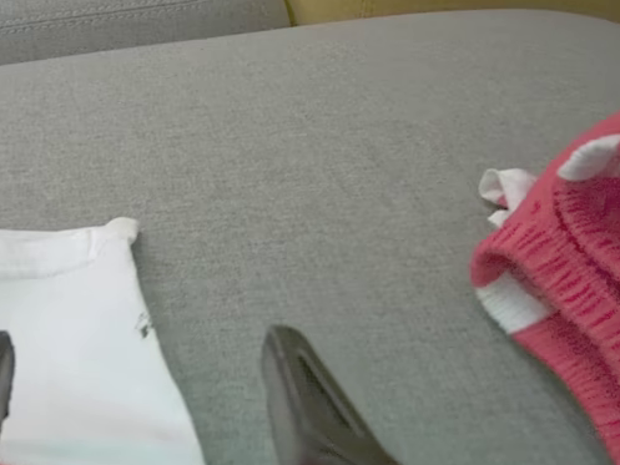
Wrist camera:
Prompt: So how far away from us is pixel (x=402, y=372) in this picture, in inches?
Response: 8.0 in

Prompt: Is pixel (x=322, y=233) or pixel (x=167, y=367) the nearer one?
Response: Pixel (x=167, y=367)

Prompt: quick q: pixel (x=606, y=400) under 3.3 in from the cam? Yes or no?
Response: No

